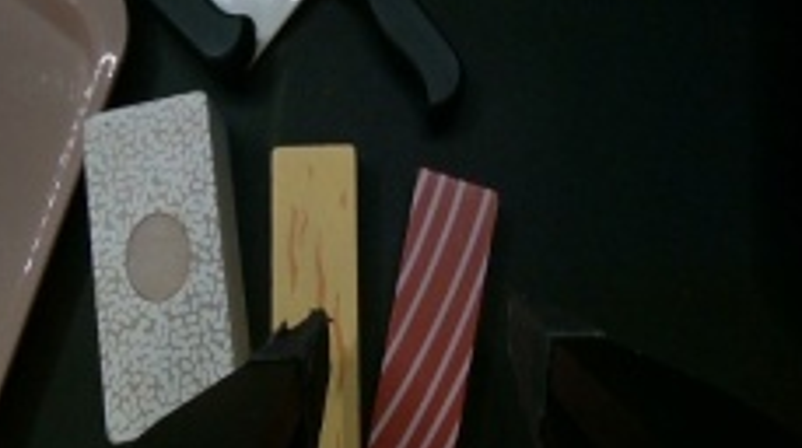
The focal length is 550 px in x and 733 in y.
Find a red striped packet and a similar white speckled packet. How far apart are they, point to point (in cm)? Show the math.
Red striped packet: at (436, 337), depth ≈ 17.0 cm
Similar white speckled packet: at (162, 257), depth ≈ 16.4 cm
Difference across the image ≈ 8.4 cm
Depth difference = 17.0 - 16.4 = 0.6 cm
Distance = √(difference across the image² + depth difference²) = √(8.4² + 0.6²) = 8.4 cm
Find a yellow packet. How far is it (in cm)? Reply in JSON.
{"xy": [316, 225], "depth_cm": 17.1}
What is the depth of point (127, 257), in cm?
16.5
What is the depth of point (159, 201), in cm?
16.5
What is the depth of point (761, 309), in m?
0.18
